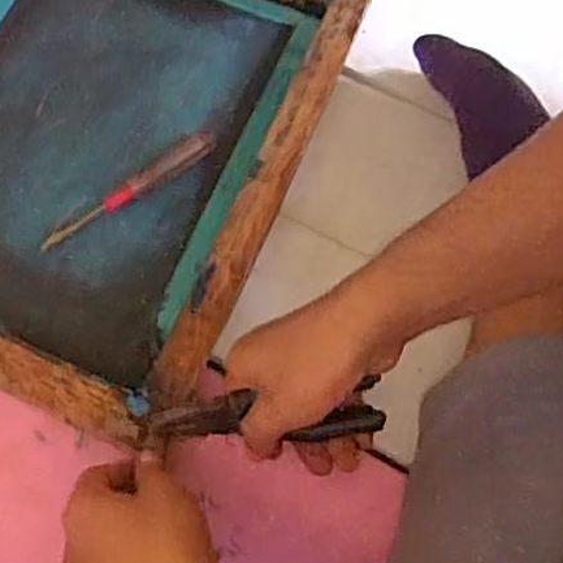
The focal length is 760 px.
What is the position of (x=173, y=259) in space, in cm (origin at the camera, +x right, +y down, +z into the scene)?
(-8.5, -1.7, 58.7)

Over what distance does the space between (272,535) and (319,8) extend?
1.449 ft

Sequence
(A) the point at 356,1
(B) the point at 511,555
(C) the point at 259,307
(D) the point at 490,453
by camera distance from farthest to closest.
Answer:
(A) the point at 356,1
(C) the point at 259,307
(D) the point at 490,453
(B) the point at 511,555

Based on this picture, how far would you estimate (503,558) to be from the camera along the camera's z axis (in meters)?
0.462

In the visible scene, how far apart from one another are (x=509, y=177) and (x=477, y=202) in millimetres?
19

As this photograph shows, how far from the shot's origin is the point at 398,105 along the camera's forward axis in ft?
2.206

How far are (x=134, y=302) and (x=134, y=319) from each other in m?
0.013

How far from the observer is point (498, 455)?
50.9cm

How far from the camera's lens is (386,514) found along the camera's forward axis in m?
0.549

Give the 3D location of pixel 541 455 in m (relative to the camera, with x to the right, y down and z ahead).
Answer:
(0.154, 0.104, 0.504)

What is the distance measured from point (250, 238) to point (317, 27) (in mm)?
224

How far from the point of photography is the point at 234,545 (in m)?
0.524

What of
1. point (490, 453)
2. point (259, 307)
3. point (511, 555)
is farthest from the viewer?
point (259, 307)

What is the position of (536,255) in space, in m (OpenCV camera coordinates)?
(0.127, -0.014, 0.415)

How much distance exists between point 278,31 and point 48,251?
290 millimetres

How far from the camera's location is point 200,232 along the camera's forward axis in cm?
59.8

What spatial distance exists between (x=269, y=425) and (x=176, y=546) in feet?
0.331

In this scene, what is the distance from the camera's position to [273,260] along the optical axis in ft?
1.951

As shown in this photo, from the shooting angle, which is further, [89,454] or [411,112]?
[411,112]

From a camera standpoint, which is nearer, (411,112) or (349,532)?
(349,532)

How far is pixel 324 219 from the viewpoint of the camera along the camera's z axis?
61.1cm

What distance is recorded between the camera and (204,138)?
609 millimetres
